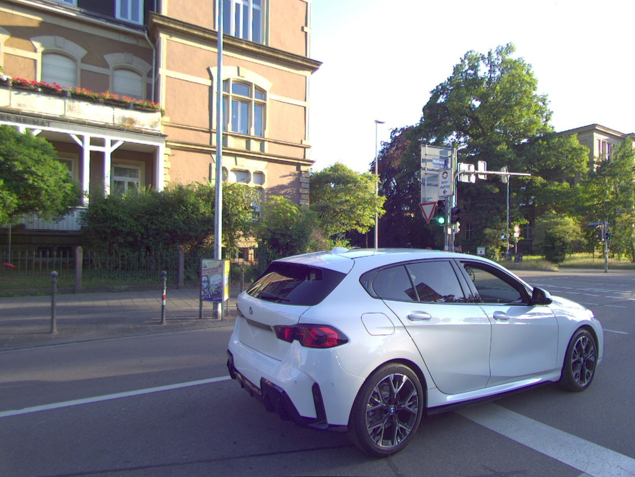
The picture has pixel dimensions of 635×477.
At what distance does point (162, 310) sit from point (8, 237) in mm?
8753

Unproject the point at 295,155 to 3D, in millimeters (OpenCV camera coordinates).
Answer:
(-1118, -4071, 20097)

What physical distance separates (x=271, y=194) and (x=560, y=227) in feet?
94.8

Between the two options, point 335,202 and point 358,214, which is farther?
point 358,214

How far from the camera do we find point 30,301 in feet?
32.0

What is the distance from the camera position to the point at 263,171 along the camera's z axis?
19.5 metres

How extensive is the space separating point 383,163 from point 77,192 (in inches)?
2074

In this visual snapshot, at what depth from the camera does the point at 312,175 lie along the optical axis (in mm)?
21418

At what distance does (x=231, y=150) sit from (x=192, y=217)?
5759mm

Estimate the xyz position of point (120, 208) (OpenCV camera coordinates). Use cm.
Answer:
(-640, -95, 1286)

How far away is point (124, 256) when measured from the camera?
44.6 ft

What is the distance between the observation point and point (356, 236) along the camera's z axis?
257 ft

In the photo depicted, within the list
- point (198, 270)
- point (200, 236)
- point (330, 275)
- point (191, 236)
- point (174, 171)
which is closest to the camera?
point (330, 275)

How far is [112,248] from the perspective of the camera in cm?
1337

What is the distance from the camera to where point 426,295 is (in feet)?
11.7

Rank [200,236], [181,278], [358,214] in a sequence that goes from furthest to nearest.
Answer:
[358,214]
[200,236]
[181,278]

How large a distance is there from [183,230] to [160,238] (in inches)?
35.2

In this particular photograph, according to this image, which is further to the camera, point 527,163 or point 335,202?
point 527,163

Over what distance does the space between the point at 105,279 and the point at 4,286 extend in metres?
2.48

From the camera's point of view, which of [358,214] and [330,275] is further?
[358,214]

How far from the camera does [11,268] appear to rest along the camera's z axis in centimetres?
1326

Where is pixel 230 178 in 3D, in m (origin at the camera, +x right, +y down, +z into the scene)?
(-4.10, -2.72, 18.67)

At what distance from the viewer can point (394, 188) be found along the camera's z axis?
64.3m
